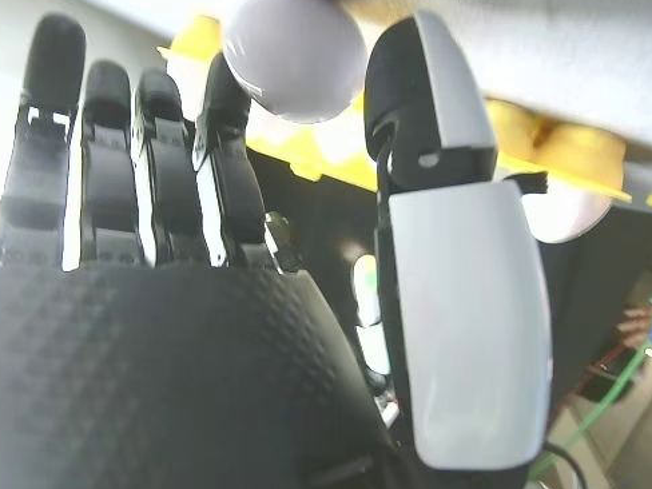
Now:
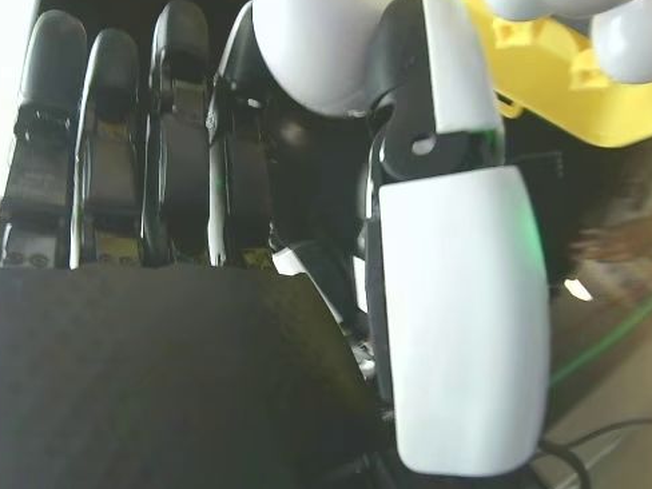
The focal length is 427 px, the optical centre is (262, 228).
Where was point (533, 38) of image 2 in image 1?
hidden
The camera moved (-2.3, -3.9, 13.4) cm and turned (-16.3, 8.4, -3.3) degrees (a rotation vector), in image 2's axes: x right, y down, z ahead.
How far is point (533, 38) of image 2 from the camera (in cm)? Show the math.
Match in image 1: hidden, so can't triangulate
Estimated depth ≈ 20.1 cm
